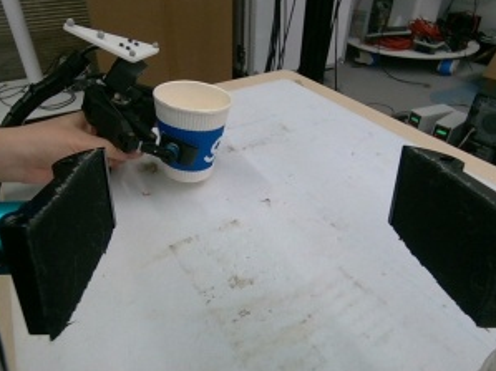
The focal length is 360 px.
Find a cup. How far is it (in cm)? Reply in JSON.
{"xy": [196, 100], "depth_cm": 39.6}
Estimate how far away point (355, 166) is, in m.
0.453
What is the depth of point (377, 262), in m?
0.324
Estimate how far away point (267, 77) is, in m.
0.734
